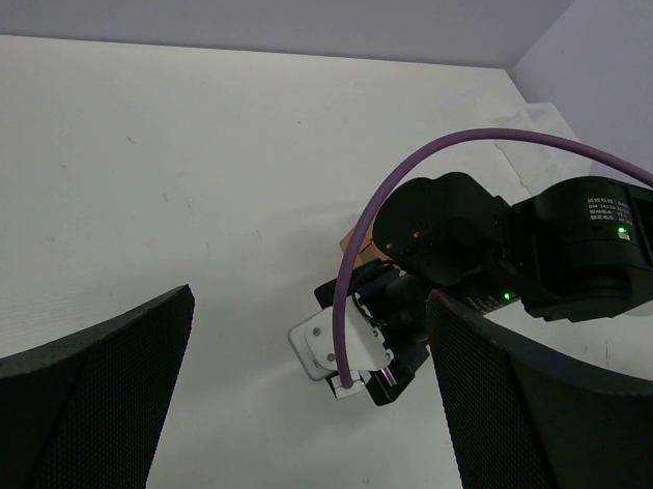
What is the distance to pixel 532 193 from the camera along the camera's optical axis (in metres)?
0.76

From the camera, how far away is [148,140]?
0.50m

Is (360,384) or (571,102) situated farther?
(571,102)

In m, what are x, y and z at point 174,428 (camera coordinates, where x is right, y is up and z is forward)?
(-0.140, -0.170, 0.370)

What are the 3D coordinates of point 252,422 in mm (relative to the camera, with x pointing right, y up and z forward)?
(-74, -177, 399)

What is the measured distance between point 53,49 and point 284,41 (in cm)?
32.2

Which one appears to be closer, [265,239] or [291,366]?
[291,366]

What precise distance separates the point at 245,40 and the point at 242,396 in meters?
0.51

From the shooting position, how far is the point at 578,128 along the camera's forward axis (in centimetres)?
88.0

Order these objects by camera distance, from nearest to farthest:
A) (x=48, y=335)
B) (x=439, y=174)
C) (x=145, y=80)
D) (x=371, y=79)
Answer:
(x=48, y=335)
(x=145, y=80)
(x=439, y=174)
(x=371, y=79)

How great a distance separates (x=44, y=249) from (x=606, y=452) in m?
0.47

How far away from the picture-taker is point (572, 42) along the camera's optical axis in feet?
2.82

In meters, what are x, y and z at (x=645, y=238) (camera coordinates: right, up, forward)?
(0.182, 0.003, 0.230)

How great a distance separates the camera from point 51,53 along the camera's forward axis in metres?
0.50

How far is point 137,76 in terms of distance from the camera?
532 mm

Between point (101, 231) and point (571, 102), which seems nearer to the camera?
point (101, 231)

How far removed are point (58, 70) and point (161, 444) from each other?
45.1 cm

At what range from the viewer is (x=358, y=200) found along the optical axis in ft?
1.93

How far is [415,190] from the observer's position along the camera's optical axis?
261 mm

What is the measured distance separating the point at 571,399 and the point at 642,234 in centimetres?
22.3

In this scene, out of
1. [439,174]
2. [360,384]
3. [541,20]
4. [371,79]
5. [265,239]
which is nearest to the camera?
[360,384]

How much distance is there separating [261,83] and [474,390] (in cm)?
60.2

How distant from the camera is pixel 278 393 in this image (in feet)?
1.38
